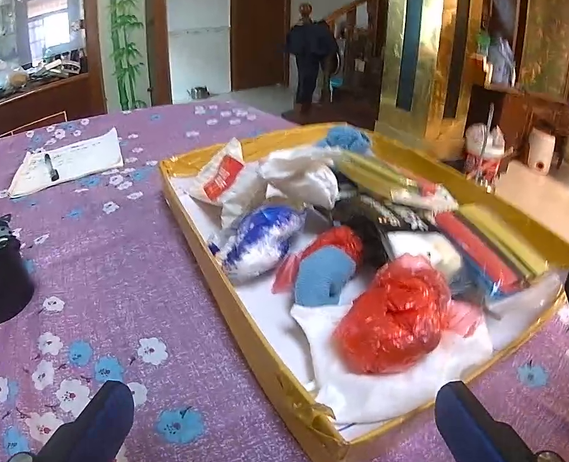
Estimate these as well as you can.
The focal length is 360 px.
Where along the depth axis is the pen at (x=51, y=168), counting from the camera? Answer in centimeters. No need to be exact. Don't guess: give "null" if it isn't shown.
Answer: about 45 centimetres
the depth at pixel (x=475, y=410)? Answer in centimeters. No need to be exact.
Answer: about 8 centimetres
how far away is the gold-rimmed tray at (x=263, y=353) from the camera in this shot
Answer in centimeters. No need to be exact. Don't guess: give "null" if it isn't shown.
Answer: about 15 centimetres
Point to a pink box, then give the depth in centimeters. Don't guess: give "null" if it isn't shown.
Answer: null
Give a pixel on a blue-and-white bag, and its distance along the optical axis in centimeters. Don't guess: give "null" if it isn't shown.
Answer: (x=260, y=242), 23 centimetres
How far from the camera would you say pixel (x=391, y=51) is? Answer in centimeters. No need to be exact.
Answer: about 202 centimetres
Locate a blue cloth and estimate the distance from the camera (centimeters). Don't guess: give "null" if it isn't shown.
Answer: (x=322, y=274), 21 centimetres
